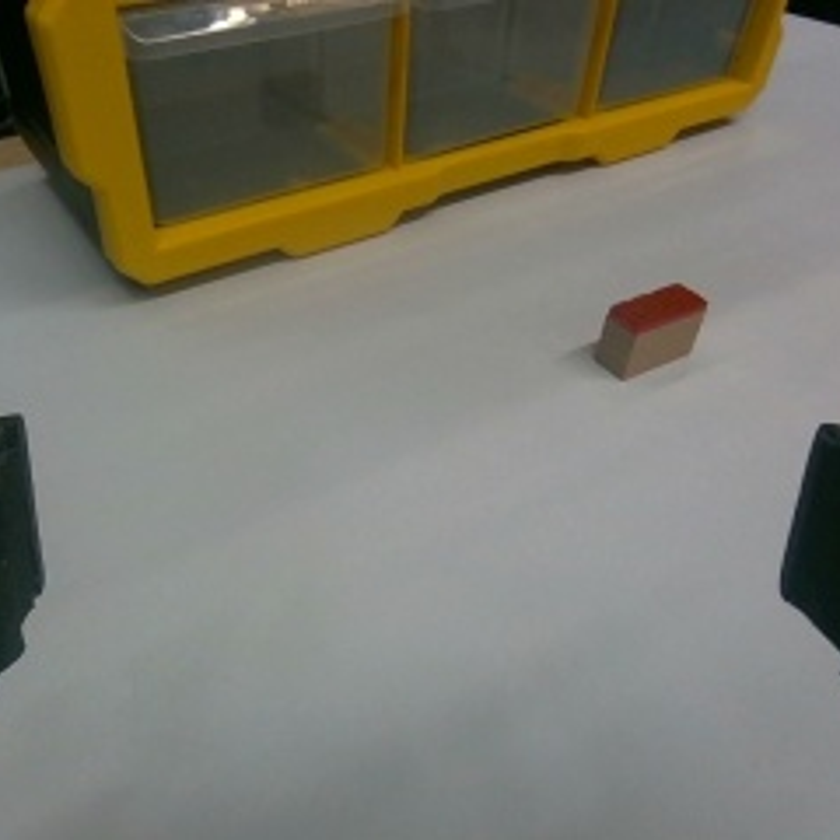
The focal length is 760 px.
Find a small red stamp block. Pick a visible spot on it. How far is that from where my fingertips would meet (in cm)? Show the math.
Where the fingertips would meet: at (408, 464), depth ≈ 11.2 cm
Small red stamp block: at (652, 323), depth ≈ 26.3 cm
Ahead = object depth - fingertip depth = 26.3 - 11.2 = 15.1 cm
Right of the fingertips ≈ 9.9 cm
Down from the fingertips ≈ -4.0 cm
Straight-line distance = √(ahead² + right² + down²) = √(15.1² + 9.9² + (-4.0)²) = 18.5 cm
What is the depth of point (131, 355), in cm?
28.5
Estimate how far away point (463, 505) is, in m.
0.229
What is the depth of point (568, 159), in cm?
39.1
